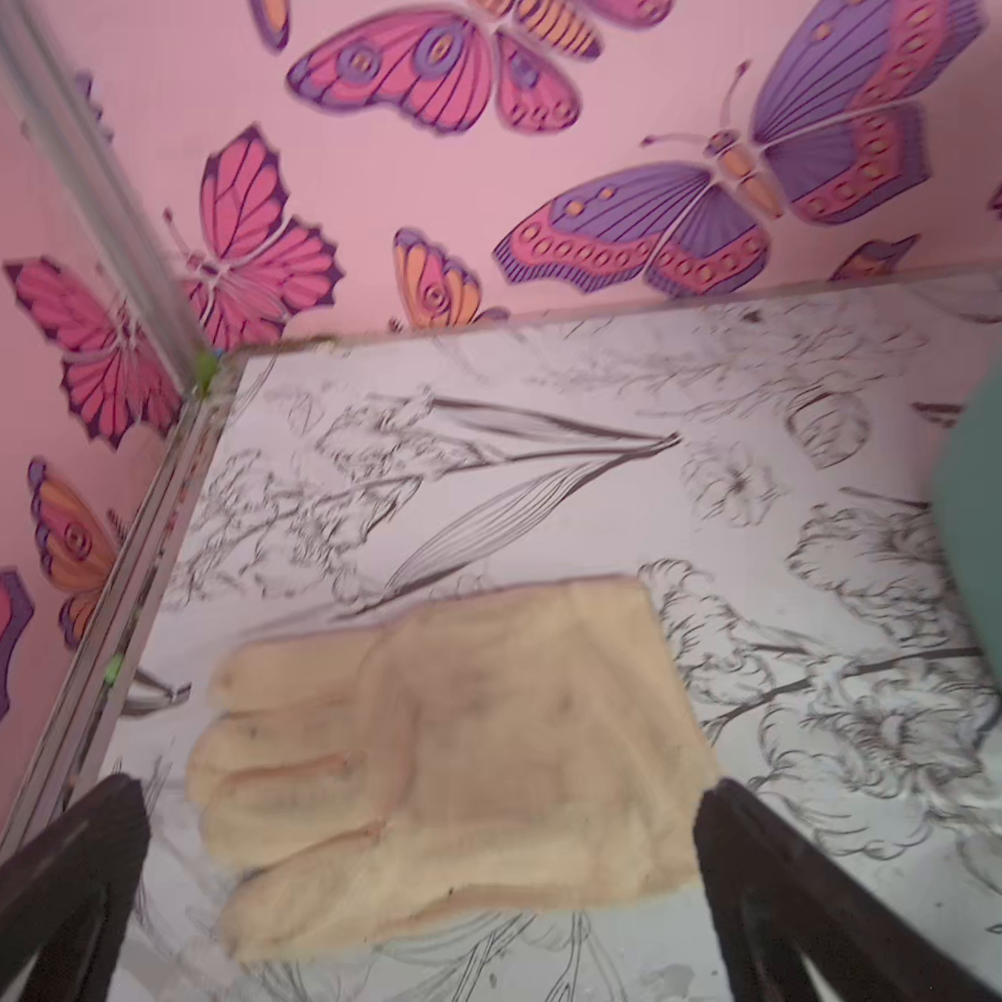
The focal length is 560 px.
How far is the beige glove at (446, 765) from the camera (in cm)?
26.5
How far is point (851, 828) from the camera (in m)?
0.23
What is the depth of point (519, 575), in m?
0.33
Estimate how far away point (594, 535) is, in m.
0.34
